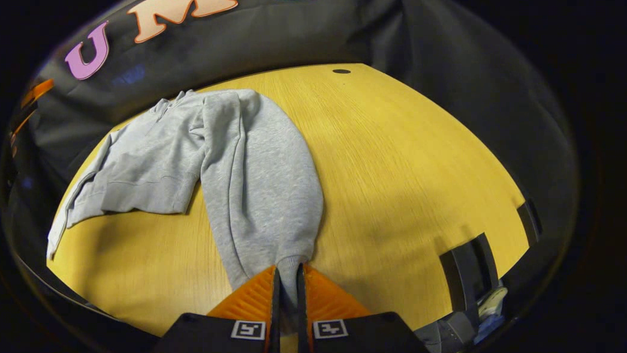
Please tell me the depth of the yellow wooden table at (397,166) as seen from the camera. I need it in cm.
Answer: I'd estimate 23.9 cm.
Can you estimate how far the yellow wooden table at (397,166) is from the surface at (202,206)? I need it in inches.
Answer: I'd say 10.1 in.
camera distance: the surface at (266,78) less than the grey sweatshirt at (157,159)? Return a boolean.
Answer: false
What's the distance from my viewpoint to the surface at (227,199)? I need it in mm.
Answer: I'd say 199 mm.
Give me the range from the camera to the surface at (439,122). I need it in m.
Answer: The surface at (439,122) sits about 0.320 m away.
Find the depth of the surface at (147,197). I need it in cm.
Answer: Depth: 21.2 cm.
